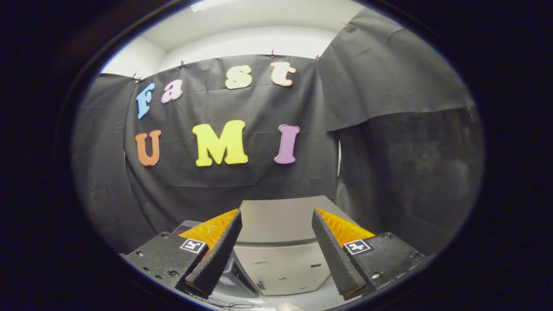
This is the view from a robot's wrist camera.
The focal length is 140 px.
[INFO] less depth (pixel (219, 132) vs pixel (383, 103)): Pixel (383, 103)
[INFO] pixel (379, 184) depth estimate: 56 cm
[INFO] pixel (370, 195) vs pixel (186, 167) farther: Pixel (186, 167)
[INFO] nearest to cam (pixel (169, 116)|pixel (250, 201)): Pixel (250, 201)
